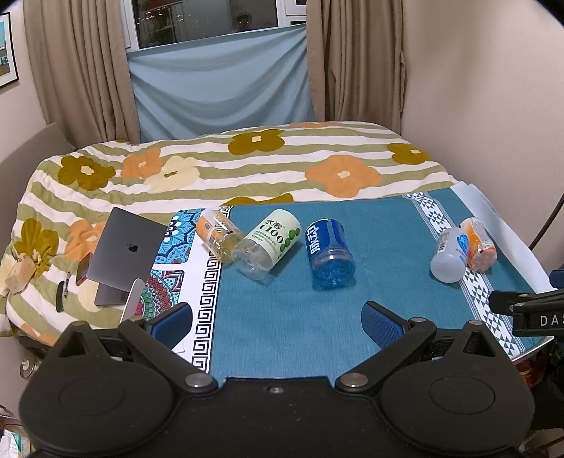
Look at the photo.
Q: Camera-to-laptop at (125,254) range (cm)? Tell me briefly.
A: About 63.8 cm.
Q: Camera distance of the spot at (463,75) (cm)? Tell me briefly.
A: Maybe 74.4 cm.
Q: Give the depth of the orange-label cup at (217,234) relative to the camera. Use cm. Tell me briefly.
A: I'd estimate 39.9 cm.
Q: Is distance camera to the teal cloth at (282,317) smaller than 26 cm? Yes or no?
A: No.
Q: Which would the camera see as farther away: the spot at (469,296) or the spot at (415,228)? Tell me briefly.
A: It's the spot at (415,228).
Q: I need the actual distance from the blue cup at (330,250) to the teal cloth at (282,317), not the on-screen one. Use cm. Tell me briefly.
A: Somewhere around 11.2 cm.
Q: nearer the camera? the green-label cup at (270,243) or the spot at (104,103)
Tell me briefly.
A: The green-label cup at (270,243) is closer to the camera.
